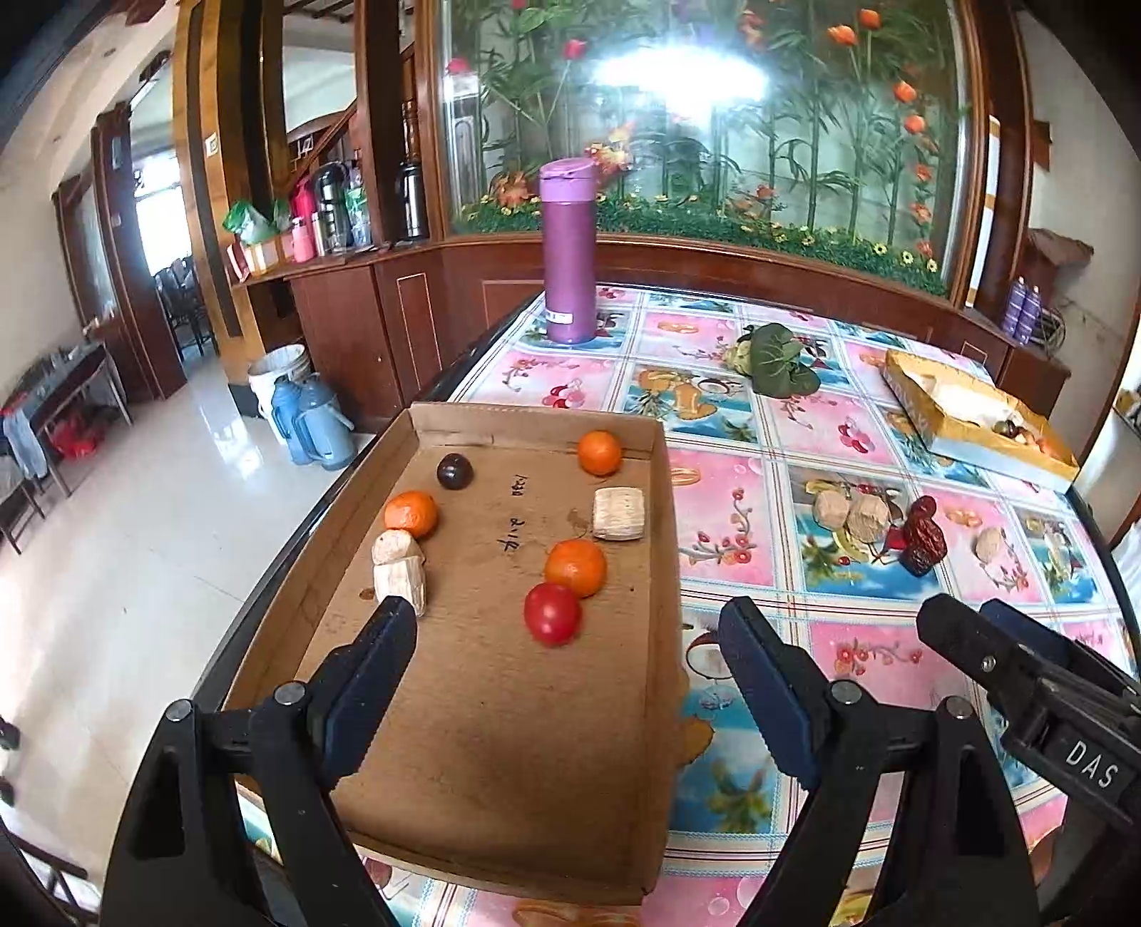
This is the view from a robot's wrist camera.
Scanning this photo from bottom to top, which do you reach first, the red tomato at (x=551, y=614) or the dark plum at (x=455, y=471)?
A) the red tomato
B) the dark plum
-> A)
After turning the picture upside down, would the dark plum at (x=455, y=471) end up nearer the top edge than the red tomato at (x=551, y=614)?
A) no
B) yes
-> A)
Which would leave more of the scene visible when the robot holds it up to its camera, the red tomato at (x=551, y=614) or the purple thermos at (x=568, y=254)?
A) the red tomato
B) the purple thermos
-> A)
